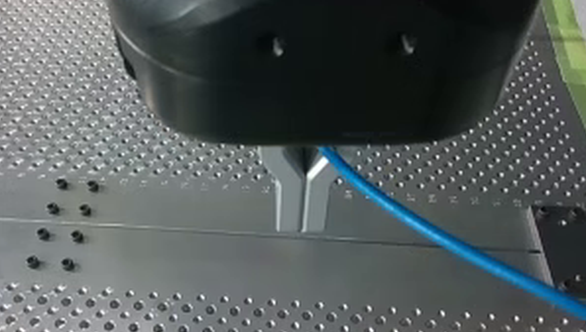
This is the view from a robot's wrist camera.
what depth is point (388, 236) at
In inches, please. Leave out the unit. 21.5
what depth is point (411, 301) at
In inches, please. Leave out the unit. 19.8
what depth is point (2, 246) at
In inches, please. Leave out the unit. 20.1
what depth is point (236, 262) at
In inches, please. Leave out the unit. 20.3
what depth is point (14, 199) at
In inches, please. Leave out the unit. 21.6
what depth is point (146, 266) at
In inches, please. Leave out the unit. 20.0
